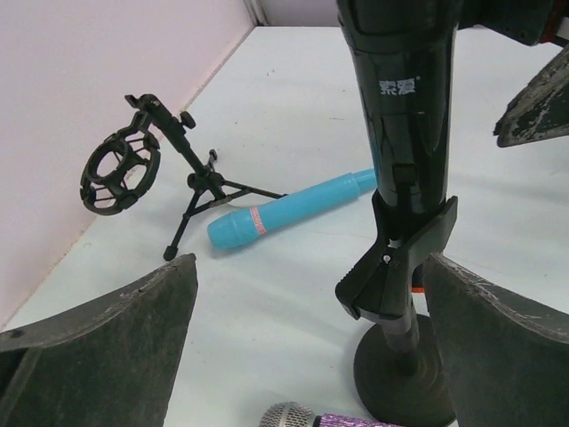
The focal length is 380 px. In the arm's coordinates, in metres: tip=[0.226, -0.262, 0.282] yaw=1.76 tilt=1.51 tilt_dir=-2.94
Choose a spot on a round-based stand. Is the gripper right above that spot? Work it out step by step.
Round-based stand: at (404, 396)
Spot straight below the gripper: (389, 397)
Offset right in the image ≈ 0.013 m
Offset up in the image ≈ 0.000 m
Image right, in the arm's axes = (cos(yaw), sin(yaw)) = (cos(1.76), sin(1.76)) = (-0.188, 0.982)
Image up, in the arm's axes = (-sin(yaw), cos(yaw)) = (-0.982, -0.188)
Move = offset right · image right + offset up · image up = 0.013 · (-0.188, 0.982) + 0.000 · (-0.982, -0.188) = (-0.002, 0.013) m
Goal = tip + move = (0.226, -0.262) + (-0.002, 0.013) = (0.224, -0.249) m
Length of the move = √((-0.002)² + 0.013²) = 0.013 m
Lined up (within 0.02 m)? 0.013 < 0.02, so yes
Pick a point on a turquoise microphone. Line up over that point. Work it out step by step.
Turquoise microphone: at (234, 230)
Spot straight below the gripper: (389, 397)
Offset right in the image ≈ -0.168 m
Offset up in the image ≈ 0.197 m
Image right, in the arm's axes = (cos(yaw), sin(yaw)) = (cos(1.76), sin(1.76)) = (-0.188, 0.982)
Image up, in the arm's axes = (-sin(yaw), cos(yaw)) = (-0.982, -0.188)
Move = offset right · image right + offset up · image up = -0.168 · (-0.188, 0.982) + 0.197 · (-0.982, -0.188) = (-0.162, -0.202) m
Goal = tip + move = (0.226, -0.262) + (-0.162, -0.202) = (0.064, -0.464) m
Length of the move = √((-0.162)² + (-0.202)²) = 0.259 m
Lined up before the move (within 0.02 m)? 0.259 ≥ 0.02, so no
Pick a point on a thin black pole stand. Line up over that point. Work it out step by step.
Thin black pole stand: at (207, 181)
Spot straight below the gripper: (389, 397)
Offset right in the image ≈ -0.204 m
Offset up in the image ≈ 0.266 m
Image right, in the arm's axes = (cos(yaw), sin(yaw)) = (cos(1.76), sin(1.76)) = (-0.188, 0.982)
Image up, in the arm's axes = (-sin(yaw), cos(yaw)) = (-0.982, -0.188)
Move = offset right · image right + offset up · image up = -0.204 · (-0.188, 0.982) + 0.266 · (-0.982, -0.188) = (-0.223, -0.250) m
Goal = tip + move = (0.226, -0.262) + (-0.223, -0.250) = (0.003, -0.512) m
Length of the move = √((-0.223)² + (-0.250)²) = 0.335 m
Lined up before the move (within 0.02 m)? 0.335 ≥ 0.02, so no
